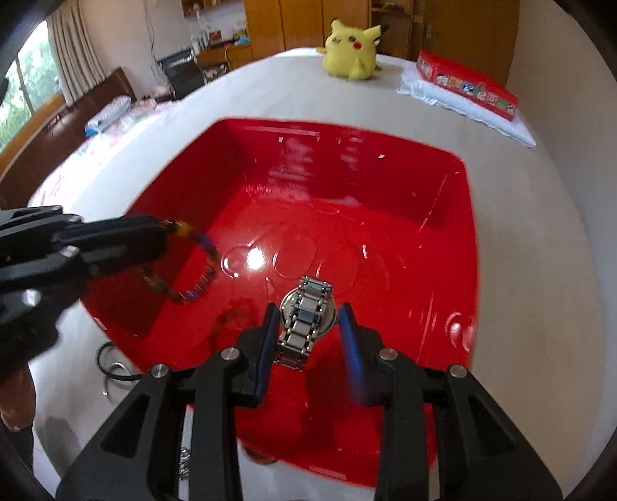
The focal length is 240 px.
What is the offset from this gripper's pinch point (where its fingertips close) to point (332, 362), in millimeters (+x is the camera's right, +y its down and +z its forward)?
(15, 37, 19)

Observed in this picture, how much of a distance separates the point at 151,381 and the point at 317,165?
0.22m

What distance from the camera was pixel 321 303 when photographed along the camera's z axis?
0.11 m

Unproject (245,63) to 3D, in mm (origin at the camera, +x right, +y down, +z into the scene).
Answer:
(-624, -1857, 1704)

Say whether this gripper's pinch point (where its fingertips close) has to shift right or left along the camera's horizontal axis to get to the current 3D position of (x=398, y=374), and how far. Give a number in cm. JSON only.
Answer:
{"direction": "right", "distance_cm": 2.8}

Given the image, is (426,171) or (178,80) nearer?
(426,171)

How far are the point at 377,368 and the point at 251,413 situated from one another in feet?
0.35

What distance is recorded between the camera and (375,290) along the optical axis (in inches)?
6.86

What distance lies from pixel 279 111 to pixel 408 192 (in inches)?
10.58

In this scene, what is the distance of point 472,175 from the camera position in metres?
0.24

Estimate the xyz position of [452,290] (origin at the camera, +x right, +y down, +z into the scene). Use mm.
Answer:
(91, 24, 129)

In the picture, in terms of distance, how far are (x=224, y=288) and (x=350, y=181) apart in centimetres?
15.2

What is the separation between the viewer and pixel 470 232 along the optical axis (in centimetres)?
12.2

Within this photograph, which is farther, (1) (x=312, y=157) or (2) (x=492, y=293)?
(1) (x=312, y=157)

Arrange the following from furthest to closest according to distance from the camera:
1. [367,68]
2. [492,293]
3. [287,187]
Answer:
[367,68], [287,187], [492,293]

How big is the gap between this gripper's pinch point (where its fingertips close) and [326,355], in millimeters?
41

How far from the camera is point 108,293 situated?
0.14 metres

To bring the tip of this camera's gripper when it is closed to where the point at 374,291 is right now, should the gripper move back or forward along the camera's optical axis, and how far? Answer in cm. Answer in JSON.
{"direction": "forward", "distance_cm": 4.5}

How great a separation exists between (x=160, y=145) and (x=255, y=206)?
27.6 cm

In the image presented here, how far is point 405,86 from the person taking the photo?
0.41m

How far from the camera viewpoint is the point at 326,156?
213mm

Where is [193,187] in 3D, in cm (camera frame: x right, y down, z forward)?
(-11.7, -6.6, 21.2)

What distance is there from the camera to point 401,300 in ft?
0.55

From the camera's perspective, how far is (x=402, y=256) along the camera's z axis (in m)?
0.19

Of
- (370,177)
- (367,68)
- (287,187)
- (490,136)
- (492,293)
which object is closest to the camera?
(492,293)

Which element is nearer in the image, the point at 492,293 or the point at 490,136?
the point at 492,293

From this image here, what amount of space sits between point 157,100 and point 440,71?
8.509 feet
